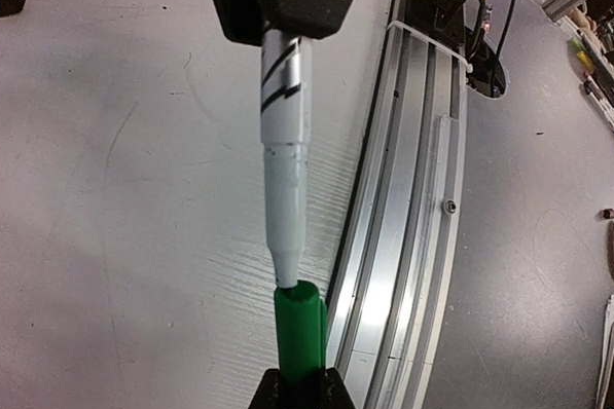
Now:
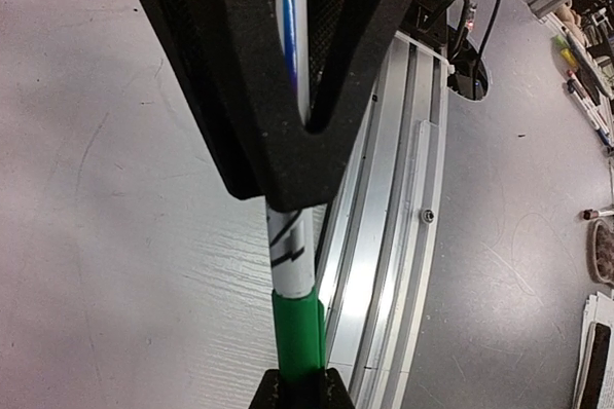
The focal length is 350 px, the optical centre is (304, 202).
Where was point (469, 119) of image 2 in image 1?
[488, 116]
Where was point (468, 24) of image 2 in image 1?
[484, 25]
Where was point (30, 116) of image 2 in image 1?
[61, 104]
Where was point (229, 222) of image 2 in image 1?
[255, 208]
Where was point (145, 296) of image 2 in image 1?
[169, 279]
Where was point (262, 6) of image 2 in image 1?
moved
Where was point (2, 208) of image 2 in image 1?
[30, 190]
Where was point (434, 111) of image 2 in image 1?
[454, 107]
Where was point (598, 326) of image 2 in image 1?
out of view
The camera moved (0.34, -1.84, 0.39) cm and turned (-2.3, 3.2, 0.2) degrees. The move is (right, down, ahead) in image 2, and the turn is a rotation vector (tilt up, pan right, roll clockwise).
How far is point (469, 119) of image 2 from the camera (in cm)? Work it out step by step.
In image 1: (488, 116)
Lens distortion: too large to triangulate
Depth ~ 31.8 cm
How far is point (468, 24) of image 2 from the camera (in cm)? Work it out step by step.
In image 1: (484, 25)
Lens distortion: too large to triangulate
Depth ~ 33.9 cm
